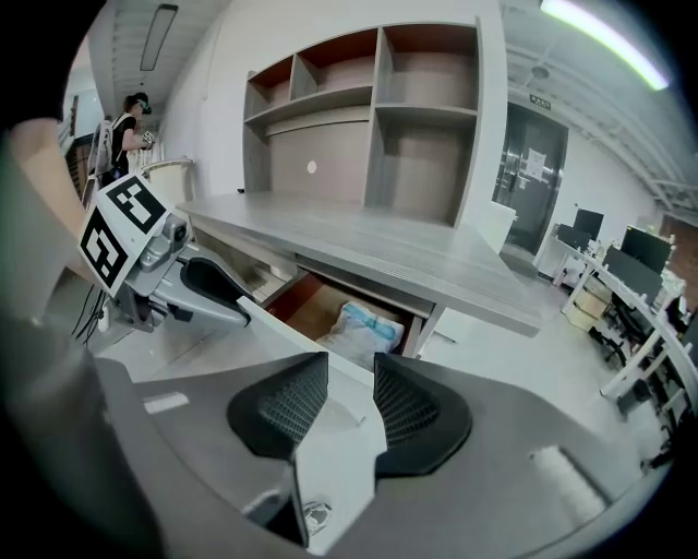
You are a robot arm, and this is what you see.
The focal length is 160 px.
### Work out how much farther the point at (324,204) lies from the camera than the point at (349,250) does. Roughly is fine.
about 259mm

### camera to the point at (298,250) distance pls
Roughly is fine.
about 177mm

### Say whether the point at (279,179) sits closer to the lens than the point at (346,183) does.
no

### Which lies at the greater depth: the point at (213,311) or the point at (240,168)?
the point at (240,168)

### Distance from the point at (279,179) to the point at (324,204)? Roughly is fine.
about 482mm

